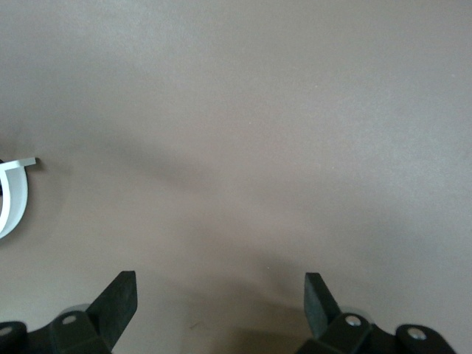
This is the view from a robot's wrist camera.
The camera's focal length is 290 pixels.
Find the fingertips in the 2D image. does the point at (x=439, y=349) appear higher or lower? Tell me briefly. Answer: The point at (x=439, y=349) is lower in the 2D image.
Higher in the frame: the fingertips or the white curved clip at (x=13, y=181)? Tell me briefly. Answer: The white curved clip at (x=13, y=181) is higher in the frame.
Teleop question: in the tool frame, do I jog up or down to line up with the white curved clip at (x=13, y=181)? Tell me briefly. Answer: The gripper should go up.
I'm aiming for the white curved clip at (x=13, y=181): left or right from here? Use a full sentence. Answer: With the gripper as reference, the white curved clip at (x=13, y=181) sits to the left.
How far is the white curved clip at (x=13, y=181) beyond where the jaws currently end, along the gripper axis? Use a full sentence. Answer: The white curved clip at (x=13, y=181) lies ahead of the gripper tips, along the gripper axis, by 13.7 cm.
